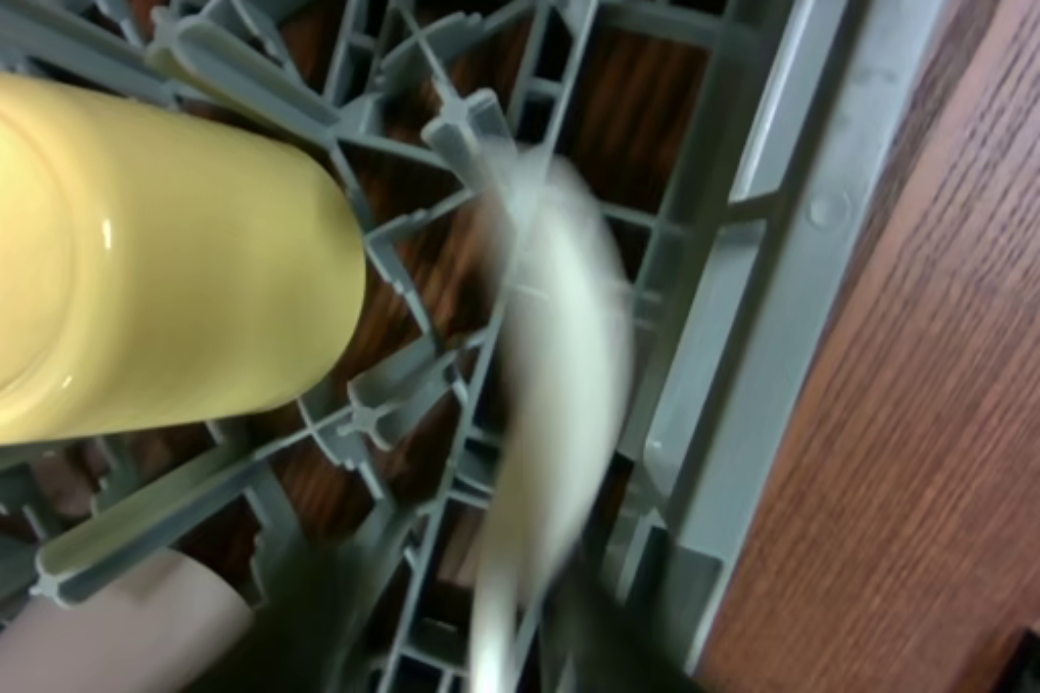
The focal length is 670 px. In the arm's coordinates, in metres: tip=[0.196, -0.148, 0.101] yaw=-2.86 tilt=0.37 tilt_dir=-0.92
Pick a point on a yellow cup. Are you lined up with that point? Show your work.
Yellow cup: pixel (86, 254)
Going straight down, the gripper lands at: (493, 416)
Gap right in the picture ≈ -0.051 m
Gap up in the picture ≈ 0.044 m
Picture right, in the arm's axes = (cos(yaw), sin(yaw)) = (cos(-2.86), sin(-2.86)) = (-0.961, -0.278)
Picture up, in the arm's axes = (-sin(yaw), cos(yaw)) = (0.278, -0.961)
Move = gap right × picture right + gap up × picture up = -0.051 × (-0.961, -0.278) + 0.044 × (0.278, -0.961) = (0.061, -0.028) m
New position = tip + move = (0.196, -0.148) + (0.061, -0.028) = (0.257, -0.176) m
Distance to move = √(0.061² + (-0.028)²) = 0.067 m
Lined up (within 0.02 m)? 0.067 ≥ 0.02, so no
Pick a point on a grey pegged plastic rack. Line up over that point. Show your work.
Grey pegged plastic rack: pixel (744, 346)
Going straight down, the gripper lands at: (493, 416)
Gap right in the picture ≈ 0.042 m
Gap up in the picture ≈ 0.031 m
Picture right, in the arm's axes = (cos(yaw), sin(yaw)) = (cos(-2.86), sin(-2.86)) = (-0.961, -0.278)
Picture up, in the arm's axes = (-sin(yaw), cos(yaw)) = (0.278, -0.961)
Move = gap right × picture right + gap up × picture up = 0.042 × (-0.961, -0.278) + 0.031 × (0.278, -0.961) = (-0.032, -0.041) m
New position = tip + move = (0.196, -0.148) + (-0.032, -0.041) = (0.164, -0.189) m
Distance to move = √((-0.032)² + (-0.041)²) = 0.052 m
Already lined up (within 0.02 m)? 0.052 ≥ 0.02, so no
